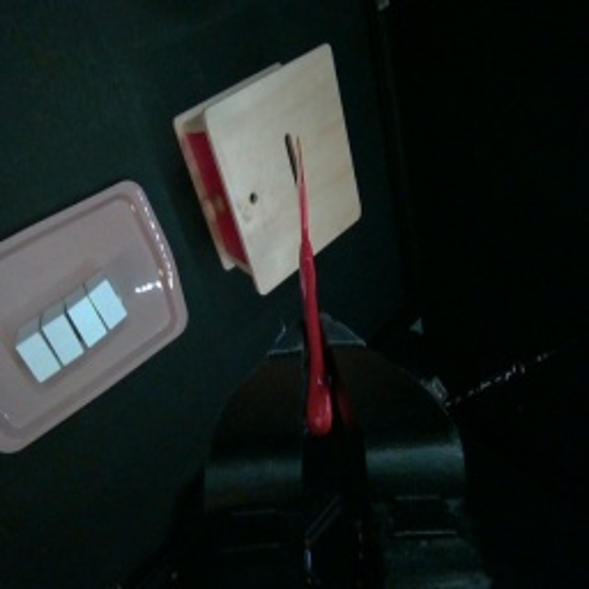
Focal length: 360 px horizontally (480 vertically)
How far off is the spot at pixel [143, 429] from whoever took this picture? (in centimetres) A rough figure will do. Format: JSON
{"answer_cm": 45}
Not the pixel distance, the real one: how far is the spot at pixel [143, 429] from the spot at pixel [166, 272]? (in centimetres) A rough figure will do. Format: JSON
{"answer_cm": 15}
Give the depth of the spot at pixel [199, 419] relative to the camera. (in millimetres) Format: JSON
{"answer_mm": 488}
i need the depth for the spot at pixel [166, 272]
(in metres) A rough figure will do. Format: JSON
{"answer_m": 0.42}
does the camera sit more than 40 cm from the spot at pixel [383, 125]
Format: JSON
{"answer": true}
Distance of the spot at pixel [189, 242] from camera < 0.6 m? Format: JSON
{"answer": true}
